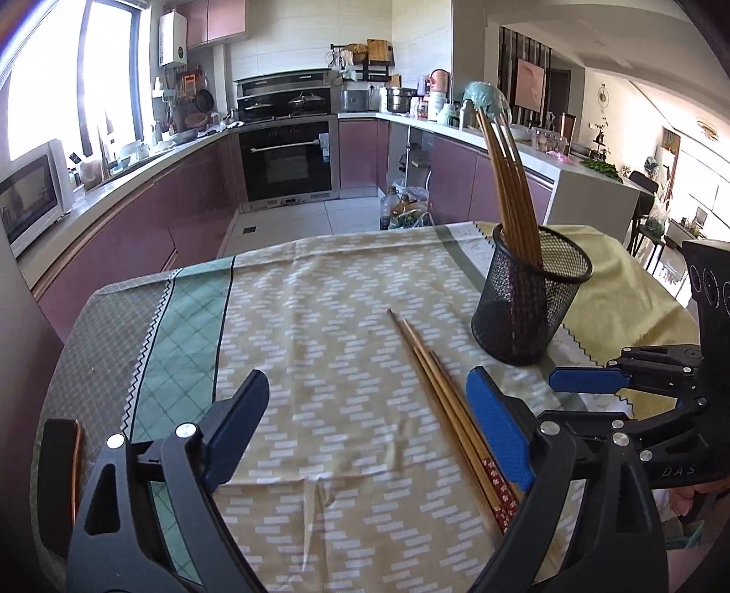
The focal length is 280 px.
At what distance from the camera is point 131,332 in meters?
0.230

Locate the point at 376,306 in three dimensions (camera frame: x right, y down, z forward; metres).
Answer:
(0.009, 0.011, 0.273)

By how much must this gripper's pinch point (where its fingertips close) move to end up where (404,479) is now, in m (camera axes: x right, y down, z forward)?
(0.024, 0.081, 0.017)

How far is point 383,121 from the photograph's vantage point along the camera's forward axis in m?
1.915

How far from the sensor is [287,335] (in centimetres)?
24.1

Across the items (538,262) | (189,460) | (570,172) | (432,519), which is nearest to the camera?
(189,460)

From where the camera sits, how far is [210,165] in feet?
4.920

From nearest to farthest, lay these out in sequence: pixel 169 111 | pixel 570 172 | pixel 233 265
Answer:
pixel 233 265 < pixel 570 172 < pixel 169 111

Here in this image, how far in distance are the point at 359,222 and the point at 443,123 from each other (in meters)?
0.980

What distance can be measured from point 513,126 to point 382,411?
1161mm

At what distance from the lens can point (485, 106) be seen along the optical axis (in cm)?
125.7

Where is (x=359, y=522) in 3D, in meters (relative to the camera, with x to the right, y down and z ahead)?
(-0.005, 0.133, 0.125)

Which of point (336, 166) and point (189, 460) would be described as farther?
point (336, 166)

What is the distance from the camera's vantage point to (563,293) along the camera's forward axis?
0.534ft

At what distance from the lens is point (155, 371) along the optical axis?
0.197 m

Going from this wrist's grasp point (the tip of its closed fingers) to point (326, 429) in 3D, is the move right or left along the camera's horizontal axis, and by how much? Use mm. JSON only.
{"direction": "left", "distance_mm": 28}

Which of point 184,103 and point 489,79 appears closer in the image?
point 184,103

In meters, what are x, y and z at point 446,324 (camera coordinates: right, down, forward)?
(0.074, 0.027, 0.254)

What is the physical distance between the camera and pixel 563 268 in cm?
20.5

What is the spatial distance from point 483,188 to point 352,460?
1032 millimetres

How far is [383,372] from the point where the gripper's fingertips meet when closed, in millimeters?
88

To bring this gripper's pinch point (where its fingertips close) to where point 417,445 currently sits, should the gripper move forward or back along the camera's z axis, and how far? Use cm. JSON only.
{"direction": "forward", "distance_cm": 3.6}

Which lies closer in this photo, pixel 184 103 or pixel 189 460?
pixel 189 460

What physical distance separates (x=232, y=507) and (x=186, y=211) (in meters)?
1.391

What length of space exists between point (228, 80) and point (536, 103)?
3.569m

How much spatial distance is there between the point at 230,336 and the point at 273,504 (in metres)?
0.156

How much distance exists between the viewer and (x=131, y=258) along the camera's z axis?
639mm
